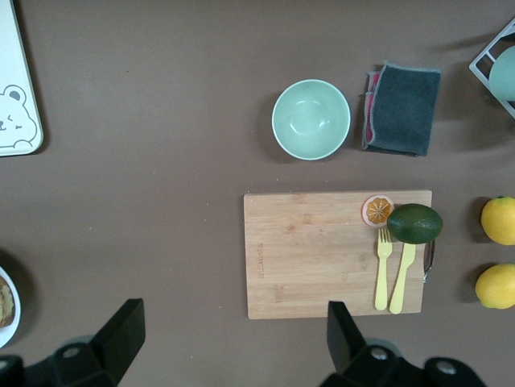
Query: Homework: in the wrist camera image, how far above or below the gripper axis is the green bowl at (311,113)? [cm]
Result: up by 15.2
Query: How far are the tips of the gripper jaws from the cutting board at (311,247)? [cm] Just the number.
Result: 41.0
Query: How far are the pincers' tips from the orange slice? [cm] Just the number.
Result: 43.7
Query: Q: lateral offset of the green bowl at (311,113) from the end effector's fingertips. [cm]
Result: right by 10.0
